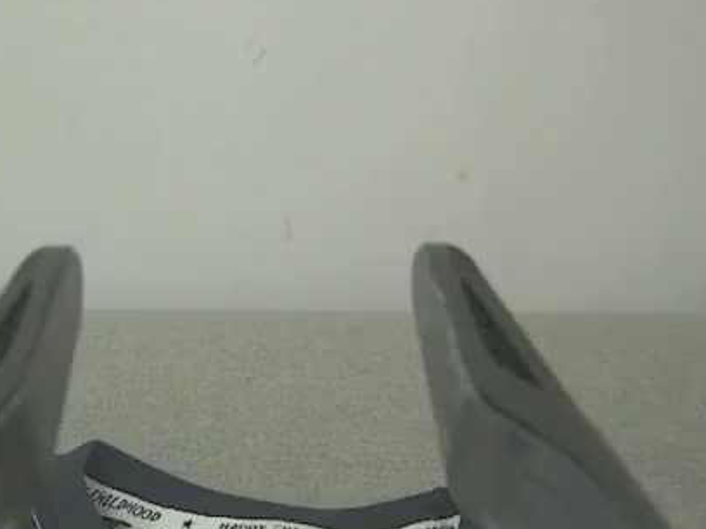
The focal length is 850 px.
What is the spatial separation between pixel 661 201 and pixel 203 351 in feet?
1.278

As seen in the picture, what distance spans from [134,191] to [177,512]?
309mm

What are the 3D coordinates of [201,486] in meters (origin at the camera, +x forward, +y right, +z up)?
(0.337, -0.059, -0.084)

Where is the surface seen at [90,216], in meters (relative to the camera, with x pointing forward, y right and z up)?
(0.591, -0.185, 0.033)

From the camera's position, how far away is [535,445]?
0.077 metres

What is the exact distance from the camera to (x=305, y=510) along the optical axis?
0.335 m

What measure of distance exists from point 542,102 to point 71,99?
326mm

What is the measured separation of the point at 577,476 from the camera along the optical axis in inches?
2.91

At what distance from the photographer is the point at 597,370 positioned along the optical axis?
46.3 centimetres

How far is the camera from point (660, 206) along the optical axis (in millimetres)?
666

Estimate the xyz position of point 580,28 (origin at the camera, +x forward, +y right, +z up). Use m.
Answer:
(0.585, 0.155, 0.162)

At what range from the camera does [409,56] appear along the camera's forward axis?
1.884ft

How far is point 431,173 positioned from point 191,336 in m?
0.239

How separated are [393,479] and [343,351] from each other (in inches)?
4.08

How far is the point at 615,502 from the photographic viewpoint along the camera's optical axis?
7.2cm

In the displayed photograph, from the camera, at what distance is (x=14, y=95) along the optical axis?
54.0 centimetres

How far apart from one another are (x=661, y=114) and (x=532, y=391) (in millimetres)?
594

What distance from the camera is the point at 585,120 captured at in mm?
620
